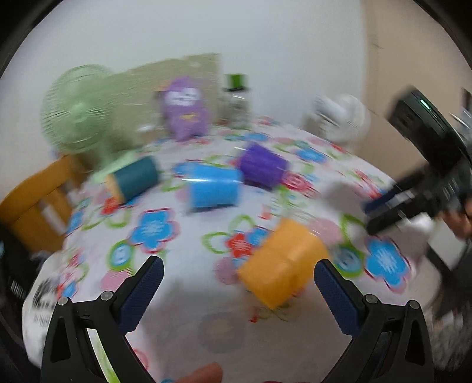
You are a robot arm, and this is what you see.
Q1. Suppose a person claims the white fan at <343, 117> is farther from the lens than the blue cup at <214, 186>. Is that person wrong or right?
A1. right

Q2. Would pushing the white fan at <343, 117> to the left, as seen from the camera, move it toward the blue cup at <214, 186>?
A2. yes

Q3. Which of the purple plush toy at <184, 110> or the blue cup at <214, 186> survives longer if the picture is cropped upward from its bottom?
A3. the purple plush toy

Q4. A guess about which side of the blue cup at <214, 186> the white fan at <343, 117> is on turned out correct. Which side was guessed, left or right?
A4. right

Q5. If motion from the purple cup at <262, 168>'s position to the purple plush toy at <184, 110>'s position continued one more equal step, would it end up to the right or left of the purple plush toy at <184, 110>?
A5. left

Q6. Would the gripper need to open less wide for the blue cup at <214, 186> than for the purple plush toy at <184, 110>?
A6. yes

